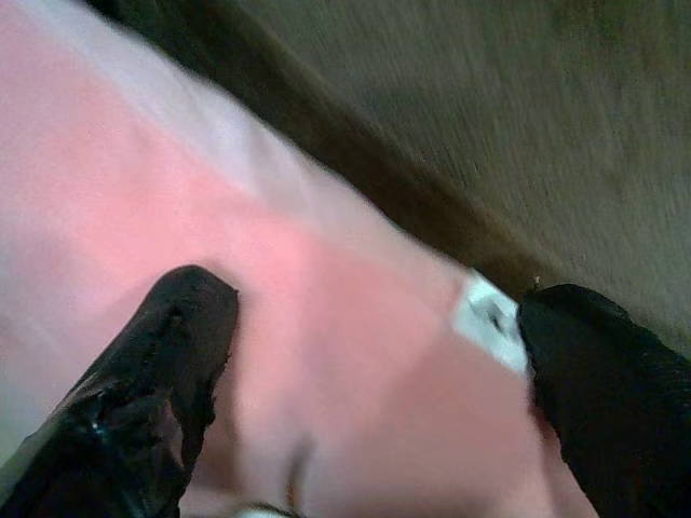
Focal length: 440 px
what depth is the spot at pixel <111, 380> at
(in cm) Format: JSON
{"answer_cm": 6}
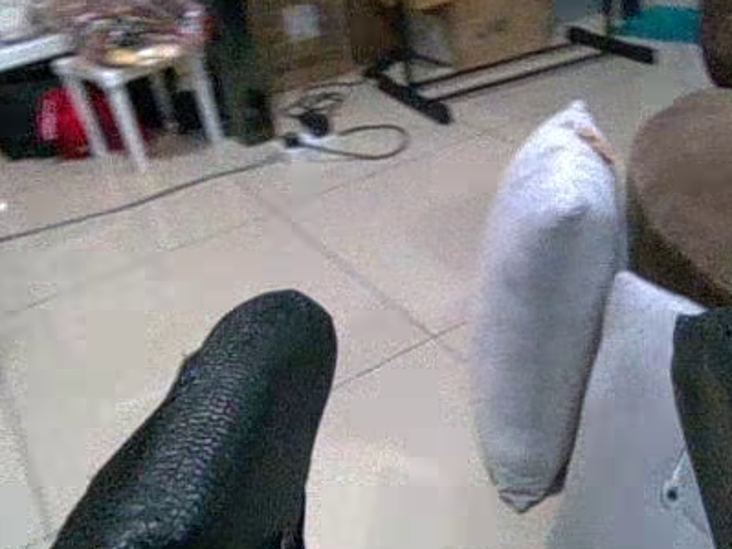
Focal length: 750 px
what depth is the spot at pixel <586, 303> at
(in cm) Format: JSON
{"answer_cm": 70}
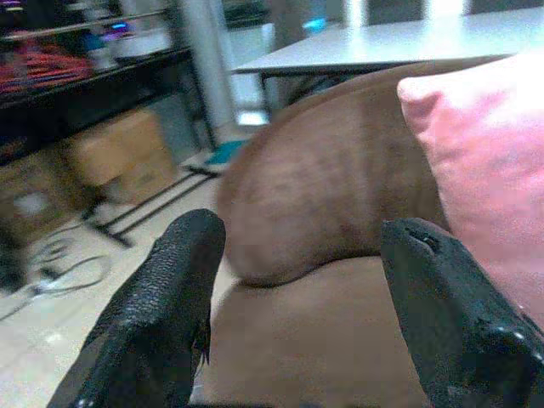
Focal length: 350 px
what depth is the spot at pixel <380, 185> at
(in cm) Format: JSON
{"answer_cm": 68}
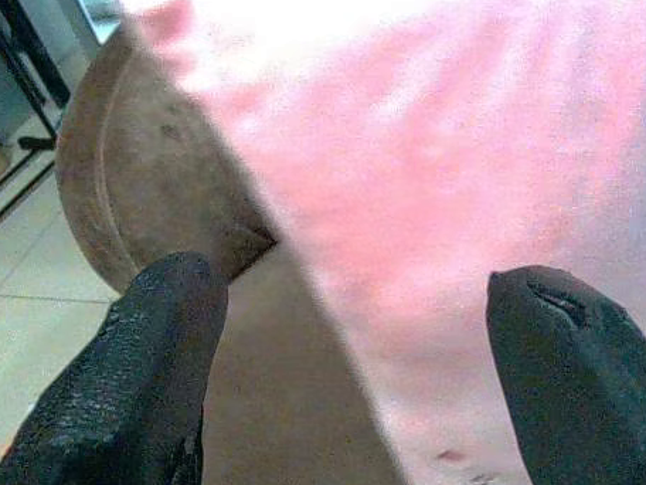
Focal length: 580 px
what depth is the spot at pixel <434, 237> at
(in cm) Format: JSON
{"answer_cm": 21}
